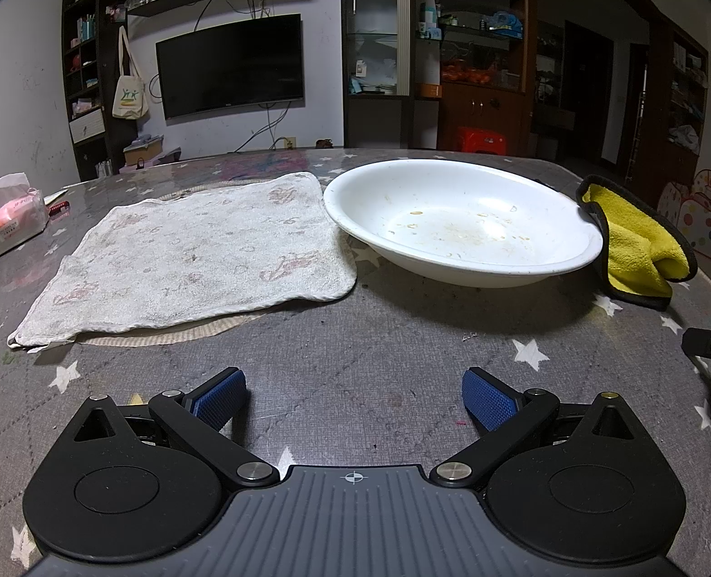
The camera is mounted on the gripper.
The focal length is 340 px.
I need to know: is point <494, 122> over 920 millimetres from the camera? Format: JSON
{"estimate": true}
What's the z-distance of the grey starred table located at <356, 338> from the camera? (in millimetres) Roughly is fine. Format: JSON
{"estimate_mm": 189}
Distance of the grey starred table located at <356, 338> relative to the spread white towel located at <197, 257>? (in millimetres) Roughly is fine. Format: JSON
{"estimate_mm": 165}
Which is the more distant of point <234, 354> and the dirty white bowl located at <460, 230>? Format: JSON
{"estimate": "dirty white bowl located at <460, 230>"}
